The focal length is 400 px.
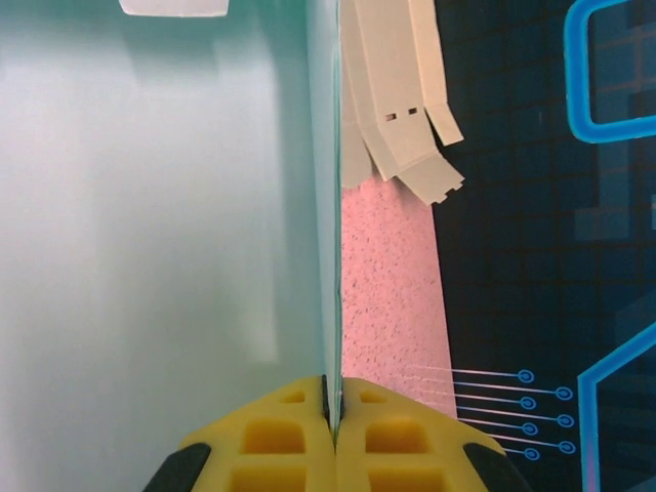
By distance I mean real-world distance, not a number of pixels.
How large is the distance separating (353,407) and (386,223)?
27.6 cm

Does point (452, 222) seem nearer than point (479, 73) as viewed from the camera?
No

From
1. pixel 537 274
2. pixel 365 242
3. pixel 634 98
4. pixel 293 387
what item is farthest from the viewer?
pixel 537 274

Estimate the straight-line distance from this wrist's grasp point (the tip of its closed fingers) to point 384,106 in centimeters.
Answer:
29.6

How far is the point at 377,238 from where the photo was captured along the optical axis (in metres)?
0.323

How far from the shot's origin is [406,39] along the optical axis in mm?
373

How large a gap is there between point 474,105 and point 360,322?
272 mm

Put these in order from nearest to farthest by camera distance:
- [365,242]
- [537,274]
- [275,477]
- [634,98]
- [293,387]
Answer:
[275,477] → [293,387] → [365,242] → [634,98] → [537,274]

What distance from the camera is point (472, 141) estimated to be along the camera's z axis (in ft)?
1.400

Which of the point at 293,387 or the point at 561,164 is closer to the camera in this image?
the point at 293,387

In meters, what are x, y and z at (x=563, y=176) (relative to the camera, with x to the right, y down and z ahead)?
(0.234, -0.073, 0.398)

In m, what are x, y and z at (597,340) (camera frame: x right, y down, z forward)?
(0.288, 0.098, 0.428)

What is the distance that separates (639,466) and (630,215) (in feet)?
0.943

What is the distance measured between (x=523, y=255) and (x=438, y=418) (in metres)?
0.415

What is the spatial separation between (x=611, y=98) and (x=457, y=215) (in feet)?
0.579

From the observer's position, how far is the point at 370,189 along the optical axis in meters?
0.315

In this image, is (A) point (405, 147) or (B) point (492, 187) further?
(B) point (492, 187)

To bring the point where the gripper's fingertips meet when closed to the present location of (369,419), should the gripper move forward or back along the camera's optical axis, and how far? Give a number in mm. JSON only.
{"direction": "back", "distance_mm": 24}

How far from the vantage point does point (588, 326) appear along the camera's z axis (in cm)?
42.7

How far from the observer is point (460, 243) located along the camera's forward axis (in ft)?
1.520

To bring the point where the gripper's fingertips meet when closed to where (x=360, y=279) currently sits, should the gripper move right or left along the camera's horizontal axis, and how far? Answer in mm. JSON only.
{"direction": "right", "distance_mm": 21}

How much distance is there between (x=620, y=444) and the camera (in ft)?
1.466

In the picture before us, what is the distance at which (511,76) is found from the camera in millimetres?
394

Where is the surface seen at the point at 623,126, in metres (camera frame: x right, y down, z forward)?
(0.271, -0.114, 0.365)

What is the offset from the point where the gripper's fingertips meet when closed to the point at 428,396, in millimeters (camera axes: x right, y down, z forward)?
(103, 119, 327)

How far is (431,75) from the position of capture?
403mm

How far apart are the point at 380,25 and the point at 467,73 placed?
124 millimetres
